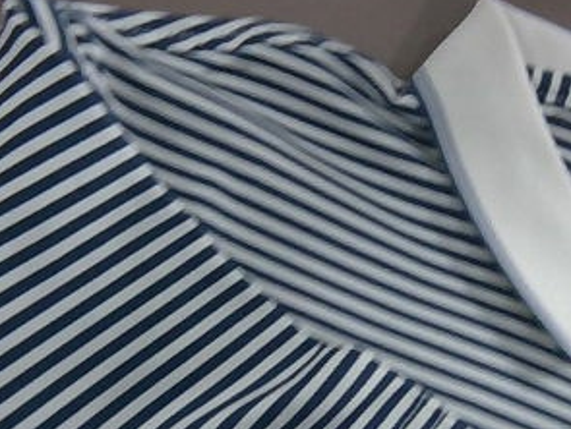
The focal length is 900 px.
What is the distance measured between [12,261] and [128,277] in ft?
0.094

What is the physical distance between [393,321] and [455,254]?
3.2 cm

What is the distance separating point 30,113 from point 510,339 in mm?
150

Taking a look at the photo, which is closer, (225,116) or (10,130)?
(10,130)

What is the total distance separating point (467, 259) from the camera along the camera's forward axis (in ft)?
0.895

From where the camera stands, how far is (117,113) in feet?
0.821

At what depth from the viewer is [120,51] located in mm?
258

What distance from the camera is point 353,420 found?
0.240 m

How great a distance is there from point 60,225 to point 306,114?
8.0cm

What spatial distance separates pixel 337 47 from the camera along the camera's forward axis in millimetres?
277

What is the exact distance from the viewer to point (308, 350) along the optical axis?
9.69 inches

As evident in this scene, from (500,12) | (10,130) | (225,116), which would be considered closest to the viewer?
(10,130)

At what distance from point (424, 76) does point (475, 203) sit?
43 mm

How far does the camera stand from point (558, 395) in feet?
0.863

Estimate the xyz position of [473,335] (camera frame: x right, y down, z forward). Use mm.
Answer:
(56, 36, 264)

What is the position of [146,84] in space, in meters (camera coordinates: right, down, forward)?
(-0.038, -0.036, 0.257)

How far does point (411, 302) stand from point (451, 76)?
0.072 m

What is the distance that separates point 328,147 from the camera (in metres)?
0.272

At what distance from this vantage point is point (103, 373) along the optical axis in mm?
228

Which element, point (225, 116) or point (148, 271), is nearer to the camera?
point (148, 271)

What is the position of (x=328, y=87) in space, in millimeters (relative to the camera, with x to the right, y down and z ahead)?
(13, -38, 274)

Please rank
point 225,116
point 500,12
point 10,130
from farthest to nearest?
point 500,12 > point 225,116 > point 10,130
